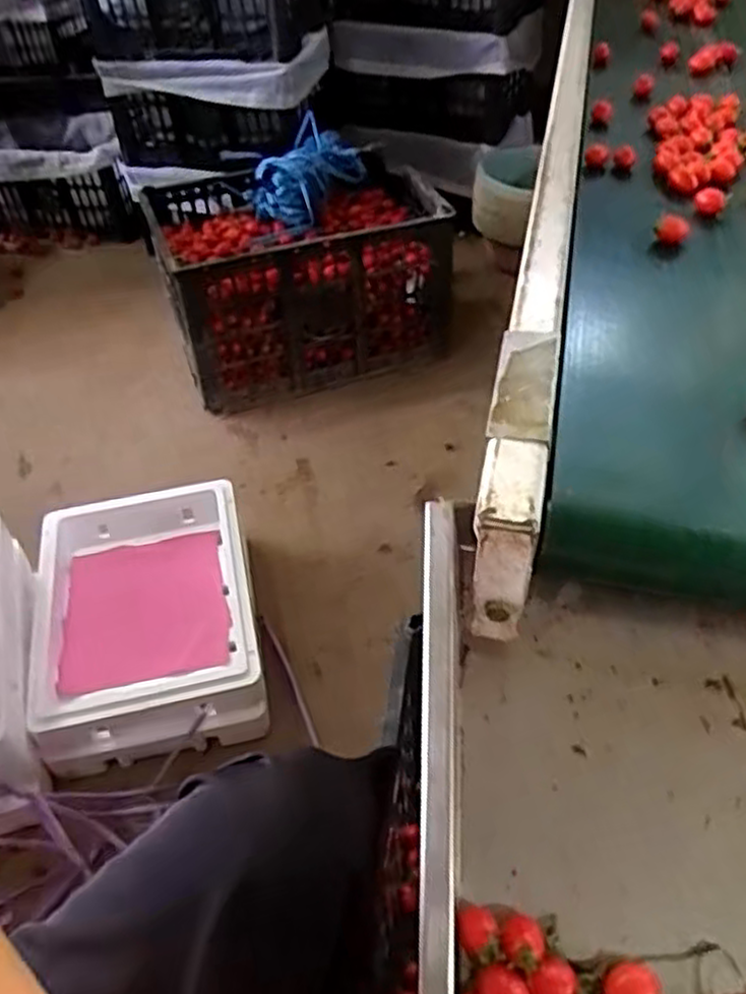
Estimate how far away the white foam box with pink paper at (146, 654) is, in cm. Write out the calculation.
Edges: (146, 492), (146, 758)
True span ≈ 34.2 cm
Span in the image = 758 − 492 = 266 px
Focal length ≈ 760 px
Distance from the camera = focal length × true span ÷ span in the image = 760 × 34.2 ÷ 266 = 97.7 cm
